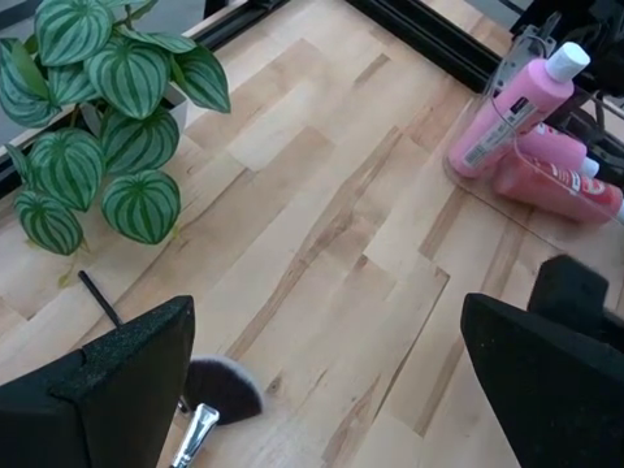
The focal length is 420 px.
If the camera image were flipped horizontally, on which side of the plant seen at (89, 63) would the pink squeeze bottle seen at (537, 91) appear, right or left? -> Left.
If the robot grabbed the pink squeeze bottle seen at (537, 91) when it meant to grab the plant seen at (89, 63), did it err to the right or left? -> Right.
